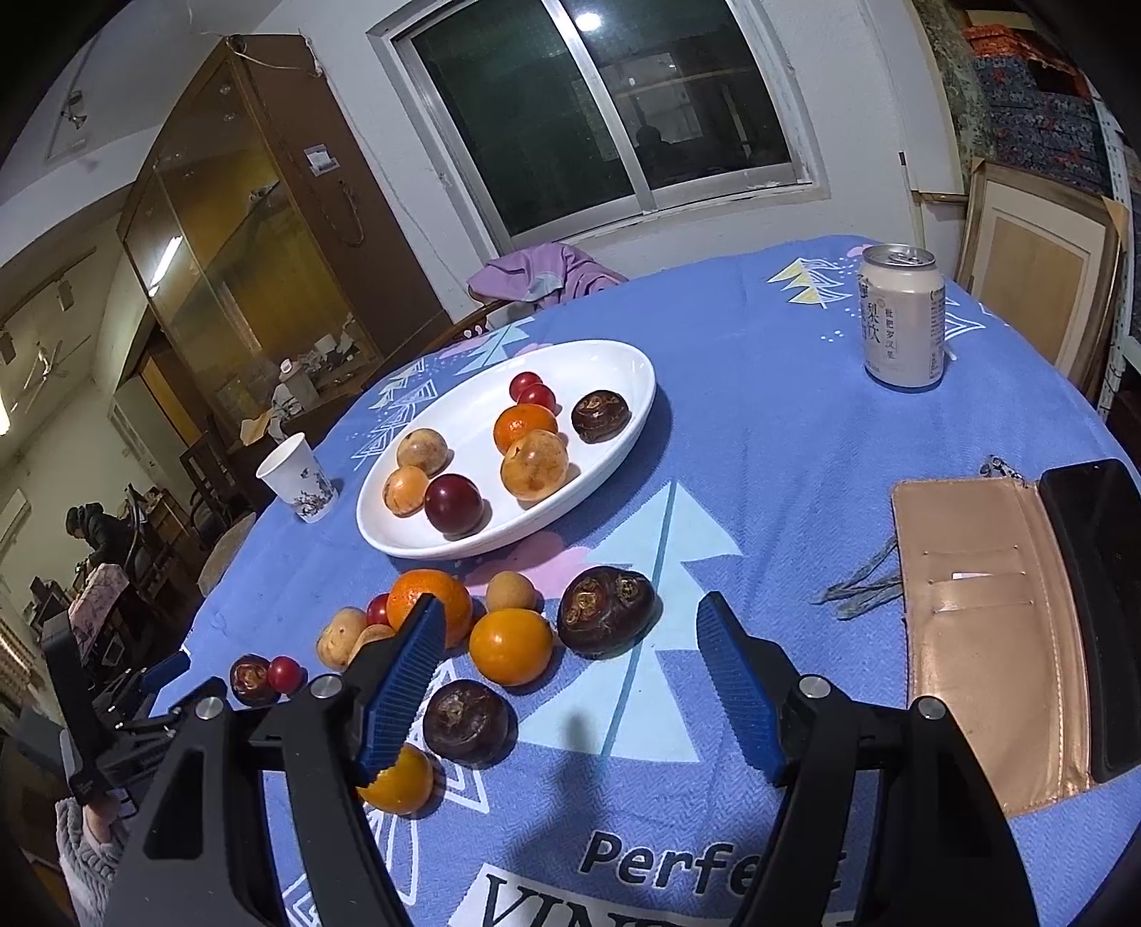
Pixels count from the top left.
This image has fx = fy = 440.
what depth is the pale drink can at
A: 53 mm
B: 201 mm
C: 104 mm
B
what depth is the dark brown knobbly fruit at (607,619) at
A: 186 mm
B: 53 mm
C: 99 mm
A
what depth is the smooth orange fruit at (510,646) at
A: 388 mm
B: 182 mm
B
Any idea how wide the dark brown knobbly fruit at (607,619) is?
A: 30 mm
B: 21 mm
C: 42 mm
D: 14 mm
C
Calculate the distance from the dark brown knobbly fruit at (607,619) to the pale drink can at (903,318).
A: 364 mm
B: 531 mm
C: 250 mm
C
